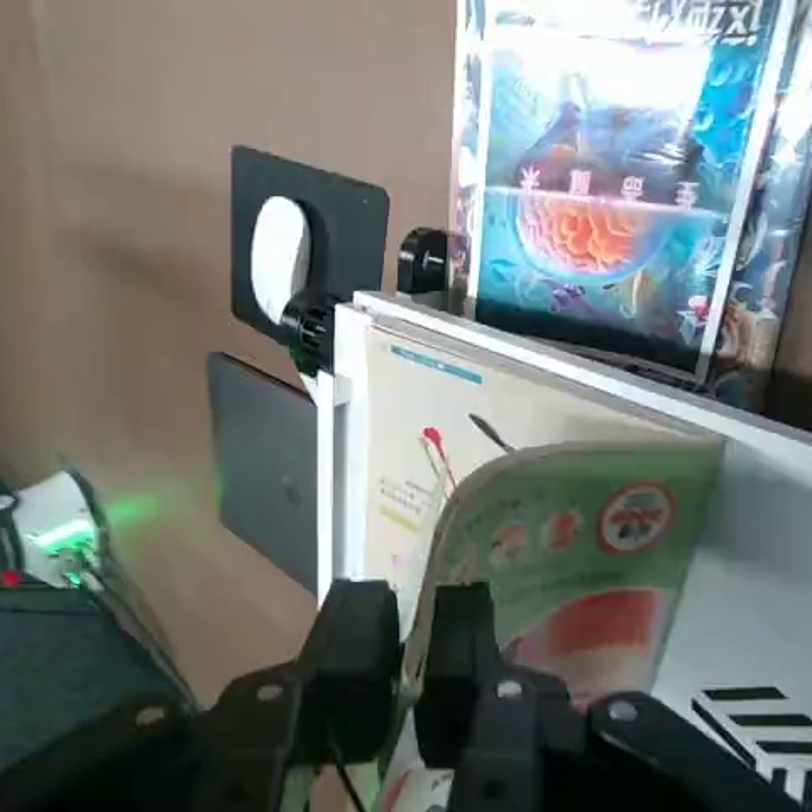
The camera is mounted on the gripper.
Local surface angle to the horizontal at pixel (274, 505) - 1 degree
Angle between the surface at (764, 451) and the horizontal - 1 degree
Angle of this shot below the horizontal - 42 degrees
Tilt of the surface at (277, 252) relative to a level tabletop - 6 degrees
